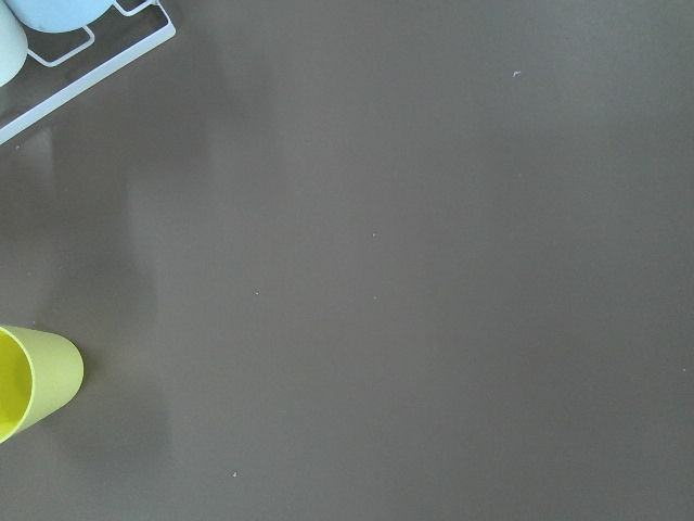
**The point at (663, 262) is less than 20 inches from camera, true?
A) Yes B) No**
A

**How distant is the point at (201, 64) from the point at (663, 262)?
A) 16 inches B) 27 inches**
A

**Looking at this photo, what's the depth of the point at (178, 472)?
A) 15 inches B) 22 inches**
A

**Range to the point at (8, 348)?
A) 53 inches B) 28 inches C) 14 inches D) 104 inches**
C

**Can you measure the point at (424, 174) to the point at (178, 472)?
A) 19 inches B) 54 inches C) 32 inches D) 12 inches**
D

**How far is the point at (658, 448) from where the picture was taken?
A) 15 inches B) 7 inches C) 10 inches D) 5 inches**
A

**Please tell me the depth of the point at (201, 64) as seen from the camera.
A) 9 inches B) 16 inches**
B

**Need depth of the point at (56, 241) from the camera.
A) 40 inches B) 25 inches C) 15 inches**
C

